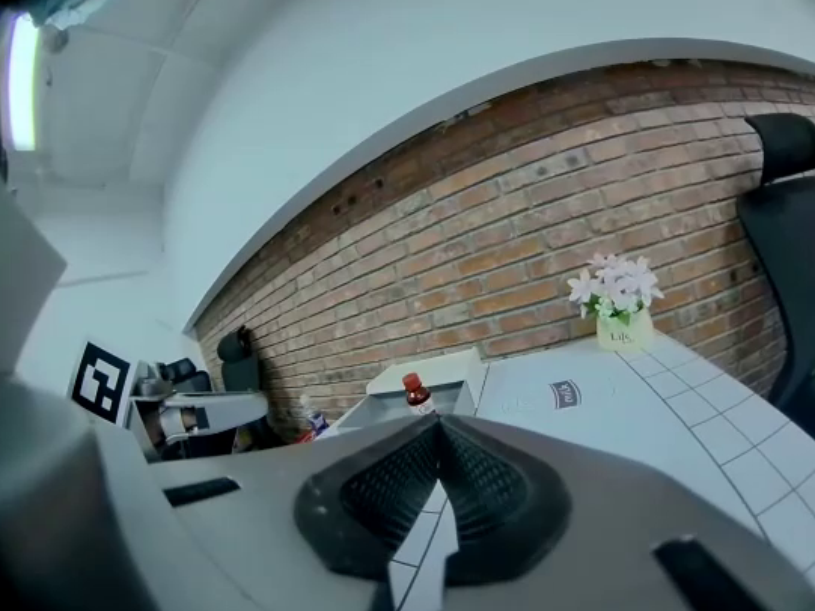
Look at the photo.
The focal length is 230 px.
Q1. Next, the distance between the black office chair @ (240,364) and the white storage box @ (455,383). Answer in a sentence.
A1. The 3D distance between the black office chair @ (240,364) and the white storage box @ (455,383) comes to 51.7 inches.

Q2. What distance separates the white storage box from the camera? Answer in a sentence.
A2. The camera sees the white storage box at a depth of 16.7 inches.

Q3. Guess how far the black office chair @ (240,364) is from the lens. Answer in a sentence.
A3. The black office chair @ (240,364) has a depth from the camera of 41.1 inches.

